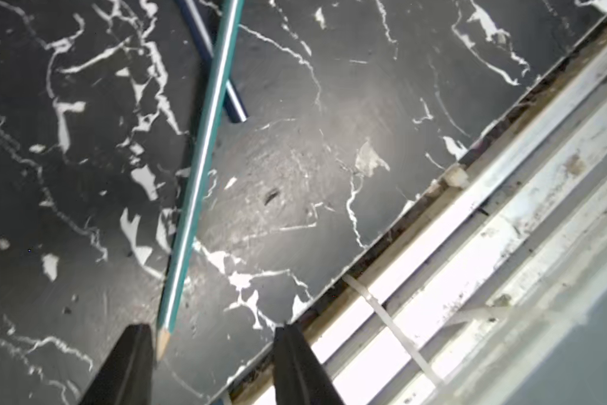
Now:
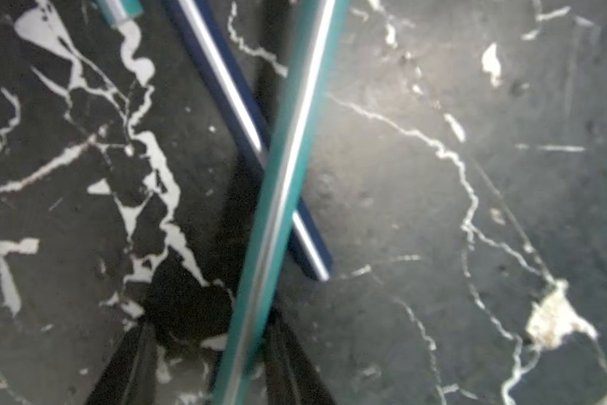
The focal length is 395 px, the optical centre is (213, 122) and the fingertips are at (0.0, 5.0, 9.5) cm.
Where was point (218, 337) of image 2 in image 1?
[186, 169]
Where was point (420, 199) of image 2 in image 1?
[293, 86]
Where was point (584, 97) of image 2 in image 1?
[363, 35]
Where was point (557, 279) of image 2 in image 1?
[365, 135]
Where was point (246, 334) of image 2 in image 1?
[204, 155]
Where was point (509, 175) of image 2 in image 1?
[334, 74]
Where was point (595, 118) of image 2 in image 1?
[370, 46]
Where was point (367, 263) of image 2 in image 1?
[267, 122]
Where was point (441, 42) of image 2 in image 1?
[295, 5]
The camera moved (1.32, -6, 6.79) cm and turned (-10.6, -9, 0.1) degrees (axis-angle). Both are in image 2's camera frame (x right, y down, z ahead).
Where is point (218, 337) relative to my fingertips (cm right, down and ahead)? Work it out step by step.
Same point in image 1: (186, 169)
Lens distortion: small
Corrected for the turn = (186, 169) rotated by (10.6, 9, -0.1) degrees = (248, 96)
Disparity in y = 96 − 337 = -241 px
Pixels from centre = 96 − 122 = -26 px
Depth = (focal length × move down − pixels from centre × move ahead) ÷ disparity = (395 × (-6) − (-26) × 6.79) ÷ (-241) = (-2370 − (-176.54)) ÷ (-241) = -2193.46 ÷ (-241) = 9.1 cm
Right of the camera ≈ 0.1 cm
Down from the camera ≈ 4.6 cm
From the fingertips = (right, down, depth) − fingertips = (0.1, 4.6, 9.1) − (0.0, 5.0, 9.5) = (0.1, -0.4, -0.4) cm
Would closing now pinch that exact spot? yes
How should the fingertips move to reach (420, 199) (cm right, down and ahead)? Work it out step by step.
Same point in image 1: (293, 86)
Lens distortion: small
Corrected for the turn = (293, 86) rotated by (10.6, 9, -0.1) degrees = (365, 6)
Disparity in y = 6 − 199 = -193 px
Pixels from centre = 6 − 122 = -116 px
Depth = (focal length × move down − pixels from centre × move ahead) ÷ disparity = (395 × (-6) − (-116) × 6.79) ÷ (-193) = (-2370 − (-787.64)) ÷ (-193) = -1582.36 ÷ (-193) = 8.2 cm
Right of the camera = (x − centre x) × depth ÷ focal length = (420 − 213) × 8.2 ÷ 395 = 4.3 cm
Down from the camera = (y − centre y) × depth ÷ focal length = (199 − 122) × 8.2 ÷ 395 = 1.6 cm
From the fingertips = (right, down, depth) − fingertips = (4.3, 1.6, 8.2) − (0.0, 5.0, 9.5) = (4.3, -3.4, -1.3) cm
Would closing now pinch that exact spot? no
